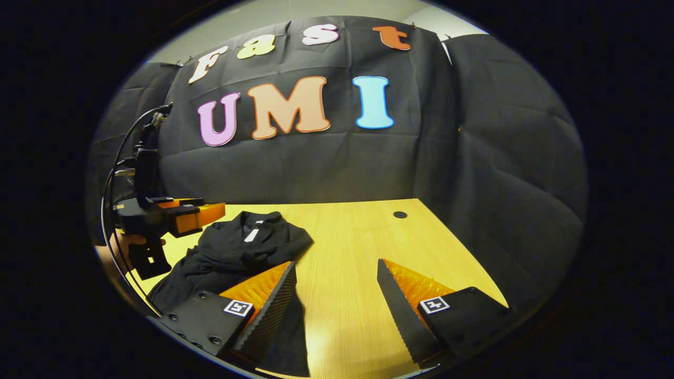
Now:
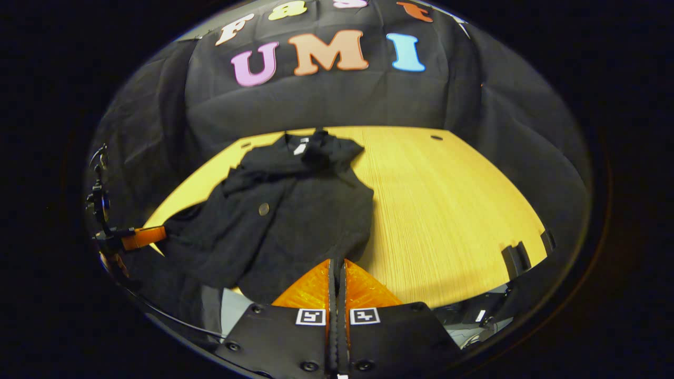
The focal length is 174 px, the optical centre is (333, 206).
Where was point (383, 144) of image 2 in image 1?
[336, 232]
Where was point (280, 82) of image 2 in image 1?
[241, 145]
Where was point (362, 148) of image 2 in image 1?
[310, 242]
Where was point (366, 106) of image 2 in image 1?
[326, 178]
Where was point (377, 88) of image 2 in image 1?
[338, 156]
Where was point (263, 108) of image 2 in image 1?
[225, 175]
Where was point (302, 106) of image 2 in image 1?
[261, 177]
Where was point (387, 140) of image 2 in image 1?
[342, 226]
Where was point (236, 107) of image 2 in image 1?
[201, 169]
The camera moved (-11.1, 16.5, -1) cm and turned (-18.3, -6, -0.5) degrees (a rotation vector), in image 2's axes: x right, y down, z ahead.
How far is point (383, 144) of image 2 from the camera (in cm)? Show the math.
In image 1: (336, 232)
Lens distortion: too large to triangulate
Depth ≈ 54.6 cm
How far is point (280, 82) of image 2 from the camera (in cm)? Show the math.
In image 1: (241, 145)
Lens distortion: too large to triangulate
Depth ≈ 62.4 cm
